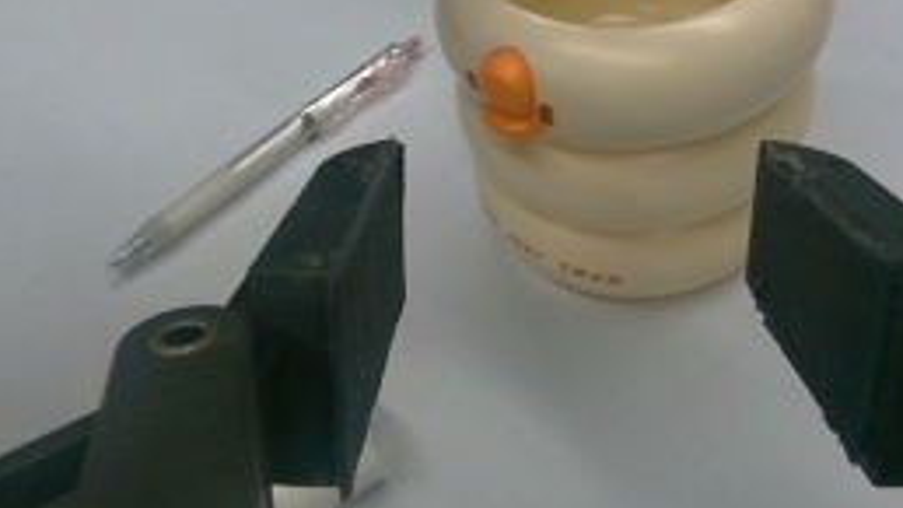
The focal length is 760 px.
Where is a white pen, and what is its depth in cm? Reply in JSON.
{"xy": [372, 78], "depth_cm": 31.1}
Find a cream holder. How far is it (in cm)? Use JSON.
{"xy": [631, 78], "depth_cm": 16.5}
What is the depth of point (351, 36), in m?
0.345
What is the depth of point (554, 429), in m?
0.209
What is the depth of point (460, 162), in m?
0.283
